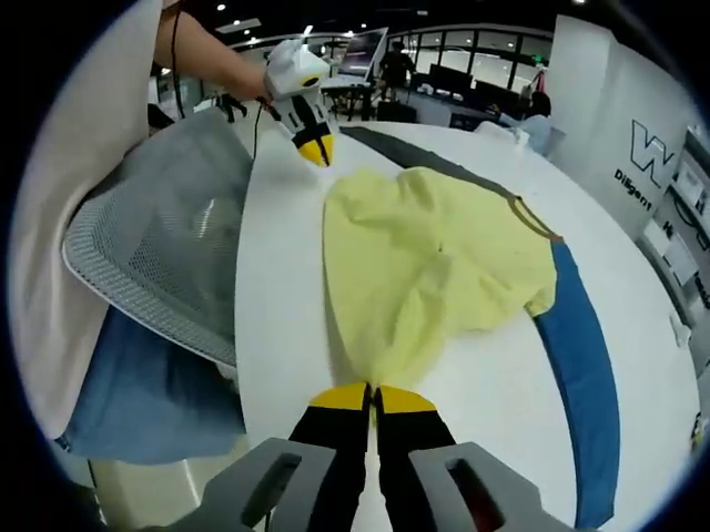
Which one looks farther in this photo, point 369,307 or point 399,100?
point 399,100

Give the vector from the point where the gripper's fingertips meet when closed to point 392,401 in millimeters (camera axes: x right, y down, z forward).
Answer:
(-1, -2, -37)

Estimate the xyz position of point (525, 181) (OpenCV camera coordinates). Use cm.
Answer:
(41.4, -25.6, 48.4)

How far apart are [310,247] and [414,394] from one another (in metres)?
0.198

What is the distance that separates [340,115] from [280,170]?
13.530ft

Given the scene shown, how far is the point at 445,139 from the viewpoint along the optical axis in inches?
23.73

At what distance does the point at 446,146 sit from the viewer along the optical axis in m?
0.544

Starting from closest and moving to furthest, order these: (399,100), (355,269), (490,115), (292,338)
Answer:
(292,338) → (355,269) → (490,115) → (399,100)

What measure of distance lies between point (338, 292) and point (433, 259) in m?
0.096

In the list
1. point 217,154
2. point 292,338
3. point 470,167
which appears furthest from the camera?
point 470,167

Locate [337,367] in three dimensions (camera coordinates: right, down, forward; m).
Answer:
(-0.024, 0.070, 0.173)

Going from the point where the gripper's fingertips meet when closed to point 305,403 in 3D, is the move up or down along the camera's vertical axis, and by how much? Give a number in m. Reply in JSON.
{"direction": "down", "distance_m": 0.037}

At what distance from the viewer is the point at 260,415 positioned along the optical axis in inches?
5.53

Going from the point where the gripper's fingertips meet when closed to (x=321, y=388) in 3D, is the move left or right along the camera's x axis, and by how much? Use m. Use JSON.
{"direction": "left", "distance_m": 0.047}

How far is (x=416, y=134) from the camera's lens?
0.590m

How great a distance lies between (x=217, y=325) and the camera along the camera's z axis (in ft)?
0.581

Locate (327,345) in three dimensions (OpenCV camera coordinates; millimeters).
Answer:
(-33, 55, 184)

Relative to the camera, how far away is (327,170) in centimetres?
38.0

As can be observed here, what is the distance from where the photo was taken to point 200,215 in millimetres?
238

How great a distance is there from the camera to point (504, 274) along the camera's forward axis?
0.789ft

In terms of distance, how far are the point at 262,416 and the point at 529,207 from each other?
53.0 cm

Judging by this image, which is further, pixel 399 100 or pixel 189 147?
pixel 399 100

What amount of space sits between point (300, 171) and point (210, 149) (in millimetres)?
174

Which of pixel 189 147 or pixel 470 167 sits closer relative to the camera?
pixel 189 147

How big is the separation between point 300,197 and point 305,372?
0.808ft

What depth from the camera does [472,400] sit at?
15.8 cm

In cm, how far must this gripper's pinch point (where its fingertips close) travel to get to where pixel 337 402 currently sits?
4.6
